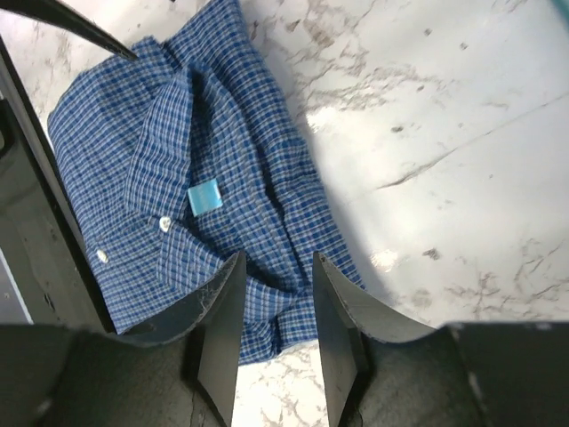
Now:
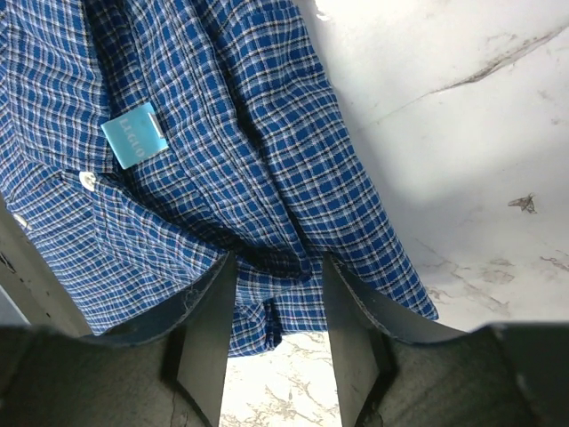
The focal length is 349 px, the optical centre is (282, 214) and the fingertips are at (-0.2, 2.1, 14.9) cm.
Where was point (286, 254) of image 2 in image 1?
[288, 279]
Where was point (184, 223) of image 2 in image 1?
[224, 255]
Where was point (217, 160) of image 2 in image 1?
[251, 213]
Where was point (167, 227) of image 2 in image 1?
[212, 253]
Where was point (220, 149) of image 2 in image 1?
[253, 207]
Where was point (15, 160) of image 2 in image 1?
[113, 211]
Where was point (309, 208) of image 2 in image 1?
[304, 248]
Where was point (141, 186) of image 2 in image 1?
[200, 230]
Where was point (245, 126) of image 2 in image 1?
[270, 194]
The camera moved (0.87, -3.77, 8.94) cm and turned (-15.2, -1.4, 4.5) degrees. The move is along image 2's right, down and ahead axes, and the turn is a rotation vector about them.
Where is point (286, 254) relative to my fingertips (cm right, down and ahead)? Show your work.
Match in image 1: (288, 279)
Lens distortion: small
Corrected for the turn = (288, 279) rotated by (15.2, 1.4, -4.5) degrees = (298, 185)
Disparity in y = 185 - 254 = -69 px
Pixels from centre = 185 - 214 = -29 px
Depth = (focal length * move down - pixels from centre * move ahead) / disparity = (349 * (-3.77) - (-29) * 8.94) / (-69) = (-1315.73 - (-259.26)) / (-69) = -1056.47 / (-69) = 15.3 cm
Right of the camera = (x - centre x) * depth / focal length = (286 - 282) * 15.3 / 349 = 0.2 cm
Down from the camera = (y - centre y) * depth / focal length = (254 - 214) * 15.3 / 349 = 1.8 cm
From the fingertips = (right, down, depth) - fingertips = (0.2, 1.8, 15.3) - (-0.2, 2.1, 14.9) = (0.4, -0.3, 0.4) cm
Between the fingers? maybe
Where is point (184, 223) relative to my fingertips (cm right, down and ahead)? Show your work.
Match in image 1: (224, 255)
Lens distortion: small
Corrected for the turn = (224, 255) rotated by (15.2, 1.4, -4.5) degrees = (232, 166)
Disparity in y = 166 - 223 = -57 px
Pixels from centre = 166 - 214 = -48 px
Depth = (focal length * move down - pixels from centre * move ahead) / disparity = (349 * (-3.77) - (-48) * 8.94) / (-57) = (-1315.73 - (-429.12)) / (-57) = -886.61 / (-57) = 15.6 cm
Right of the camera = (x - centre x) * depth / focal length = (184 - 282) * 15.6 / 349 = -4.4 cm
Down from the camera = (y - centre y) * depth / focal length = (223 - 214) * 15.6 / 349 = 0.4 cm
From the fingertips = (right, down, depth) - fingertips = (-4.4, 0.4, 15.6) - (-0.2, 2.1, 14.9) = (-4.2, -1.7, 0.7) cm
Between the fingers? no
